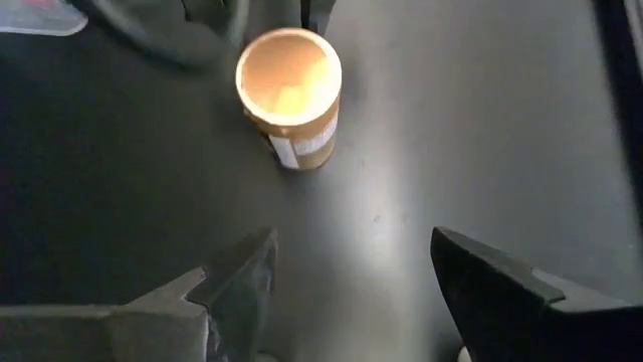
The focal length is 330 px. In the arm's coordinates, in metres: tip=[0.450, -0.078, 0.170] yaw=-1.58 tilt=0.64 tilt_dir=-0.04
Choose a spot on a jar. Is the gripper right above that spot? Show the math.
Jar: at (289, 96)
Going straight down, the gripper lands at: (335, 258)
Error right in the picture ≈ -0.032 m
Error up in the picture ≈ 0.087 m
Picture right, in the arm's axes = (cos(yaw), sin(yaw)) = (cos(-1.58), sin(-1.58)) = (-0.009, -1.000)
Picture up, in the arm's axes = (-sin(yaw), cos(yaw)) = (1.000, -0.009)
Move = error right × picture right + error up × picture up = -0.032 × (-0.009, -1.000) + 0.087 × (1.000, -0.009) = (0.087, 0.031) m
Goal = tip + move = (0.450, -0.078) + (0.087, 0.031) = (0.537, -0.047) m
Length of the move = √(0.087² + 0.031²) = 0.092 m
Lined up (within 0.02 m)? 0.092 ≥ 0.02, so no
